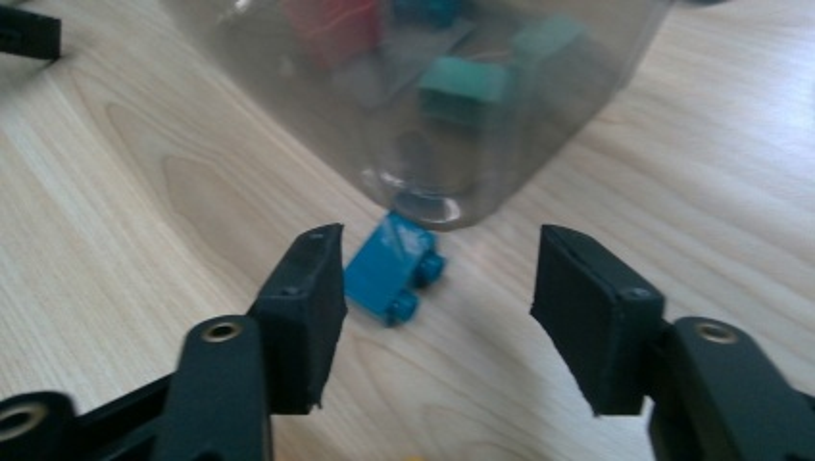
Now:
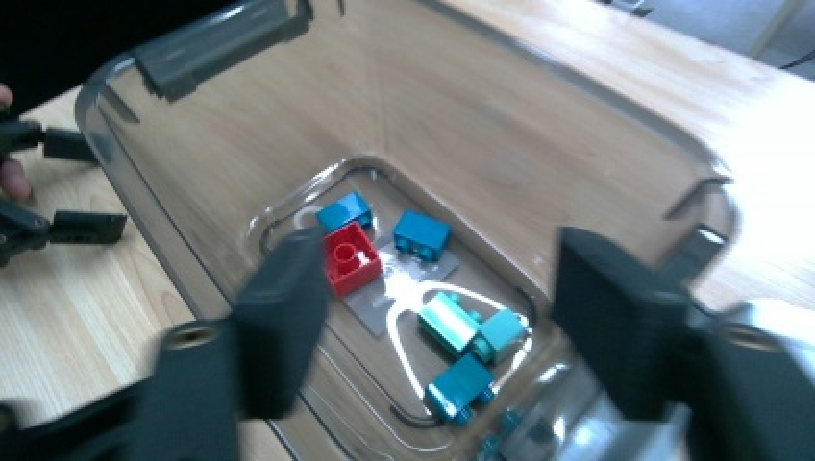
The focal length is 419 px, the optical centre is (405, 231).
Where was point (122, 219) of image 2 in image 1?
[52, 23]
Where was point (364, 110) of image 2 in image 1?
out of view
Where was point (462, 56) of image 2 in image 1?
out of view
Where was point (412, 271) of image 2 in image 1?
[417, 41]
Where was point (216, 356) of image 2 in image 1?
on the gripper
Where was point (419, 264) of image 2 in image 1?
[427, 32]
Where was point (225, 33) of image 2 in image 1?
out of view
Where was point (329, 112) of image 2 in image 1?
out of view
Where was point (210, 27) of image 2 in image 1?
out of view
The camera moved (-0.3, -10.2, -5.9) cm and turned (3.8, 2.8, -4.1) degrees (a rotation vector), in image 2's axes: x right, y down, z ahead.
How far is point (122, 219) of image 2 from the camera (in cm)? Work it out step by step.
Same point in image 1: (52, 23)
Lens distortion: small
With the camera's turn undone = (52, 23) rotated by (-3.8, -2.8, 4.1) degrees = (43, 23)
Shift in y = 23 - 219 = -196 px
Pixels from centre = 23 - 231 = -208 px
Depth = (focal length · move down - pixels from centre · move ahead) / shift = (419 · (-10.2) - (-208) · (-5.9)) / (-196) = (-4273.8 - 1227.2) / (-196) = -5501 / (-196) = 28.1 cm
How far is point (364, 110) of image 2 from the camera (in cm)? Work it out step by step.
Same point in image 1: out of view, so can't triangulate
Depth by eye ≈ 29.5 cm
